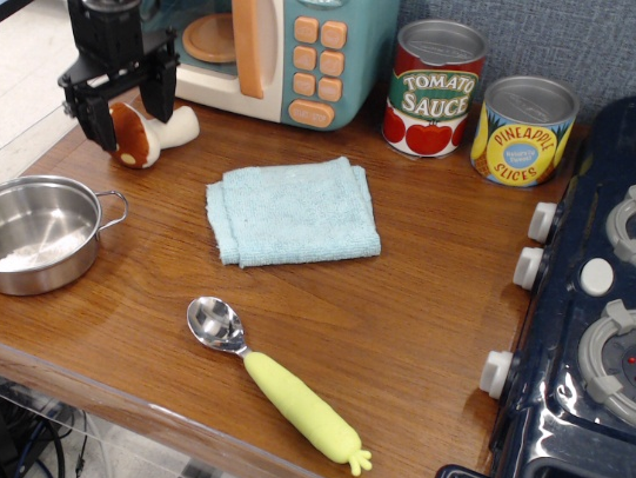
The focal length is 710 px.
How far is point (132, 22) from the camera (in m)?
0.490
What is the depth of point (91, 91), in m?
0.503
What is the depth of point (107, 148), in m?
0.535
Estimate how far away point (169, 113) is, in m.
0.565
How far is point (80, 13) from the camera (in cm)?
49.2
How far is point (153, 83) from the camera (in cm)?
55.1
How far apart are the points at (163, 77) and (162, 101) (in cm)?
2.4
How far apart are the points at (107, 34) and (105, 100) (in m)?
0.046
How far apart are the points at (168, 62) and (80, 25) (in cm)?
6.9
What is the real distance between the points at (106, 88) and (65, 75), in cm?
3.3
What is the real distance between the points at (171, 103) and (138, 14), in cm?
8.2
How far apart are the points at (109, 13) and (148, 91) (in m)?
0.098
